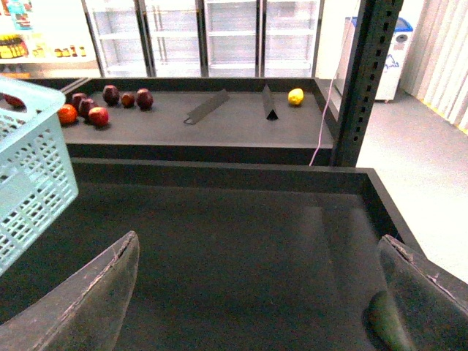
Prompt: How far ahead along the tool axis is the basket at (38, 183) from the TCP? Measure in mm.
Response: 285 mm along the approach axis.

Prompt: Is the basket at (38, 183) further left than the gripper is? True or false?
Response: true

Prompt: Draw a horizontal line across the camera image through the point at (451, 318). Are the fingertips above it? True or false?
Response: True.

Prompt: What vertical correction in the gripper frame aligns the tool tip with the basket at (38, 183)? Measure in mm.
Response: Move the gripper 147 mm down.

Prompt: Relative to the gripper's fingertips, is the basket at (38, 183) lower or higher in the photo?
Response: In the photo, the basket at (38, 183) appears higher than the gripper's fingertips.

